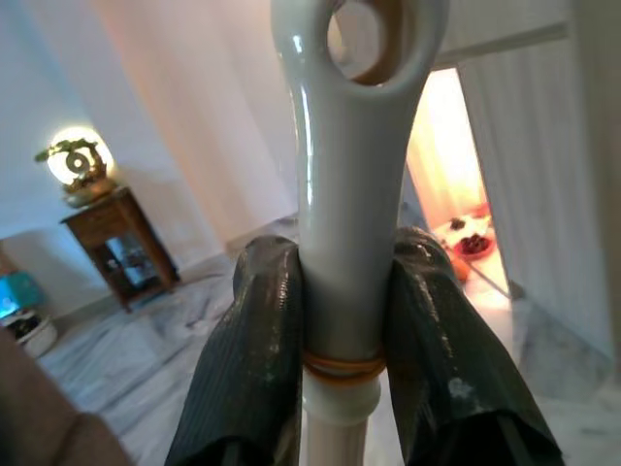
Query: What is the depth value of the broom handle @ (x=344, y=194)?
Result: Close to 7.2 cm.
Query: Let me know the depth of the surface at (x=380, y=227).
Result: About 7.6 cm.
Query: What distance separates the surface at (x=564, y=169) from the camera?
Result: It's roughly 81.3 cm from the lens.
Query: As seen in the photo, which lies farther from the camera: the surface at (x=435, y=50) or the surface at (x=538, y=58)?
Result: The surface at (x=538, y=58) sits farther back.
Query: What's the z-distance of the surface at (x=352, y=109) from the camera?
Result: It's about 6.4 cm away.
